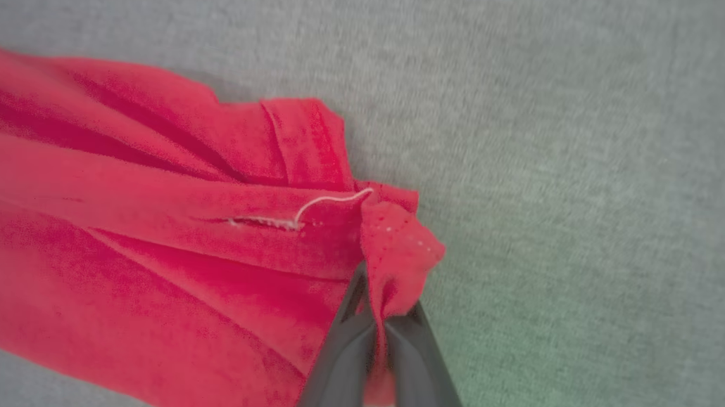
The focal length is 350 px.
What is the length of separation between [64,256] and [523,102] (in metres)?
0.175

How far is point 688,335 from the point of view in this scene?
0.104 meters

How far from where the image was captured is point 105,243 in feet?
0.421

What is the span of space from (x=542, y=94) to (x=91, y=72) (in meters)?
0.162

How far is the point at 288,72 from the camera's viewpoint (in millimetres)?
129

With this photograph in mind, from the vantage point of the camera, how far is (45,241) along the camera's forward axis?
0.133 metres

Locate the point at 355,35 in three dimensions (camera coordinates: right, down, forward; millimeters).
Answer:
(-2, -61, 127)

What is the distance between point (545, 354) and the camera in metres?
0.111

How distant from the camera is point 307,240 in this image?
11.3 centimetres

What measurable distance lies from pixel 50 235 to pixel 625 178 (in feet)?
0.678

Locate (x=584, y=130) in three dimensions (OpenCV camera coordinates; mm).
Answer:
(74, -25, 114)

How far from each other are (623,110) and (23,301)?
0.229 meters

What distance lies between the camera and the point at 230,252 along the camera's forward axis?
118mm

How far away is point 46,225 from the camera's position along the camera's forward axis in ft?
0.437

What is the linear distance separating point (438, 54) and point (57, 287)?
164 millimetres

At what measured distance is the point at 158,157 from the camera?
12.4 cm

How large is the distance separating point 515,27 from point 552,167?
5.1 cm

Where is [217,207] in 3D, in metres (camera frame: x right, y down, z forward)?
(-0.047, 0.001, 0.116)
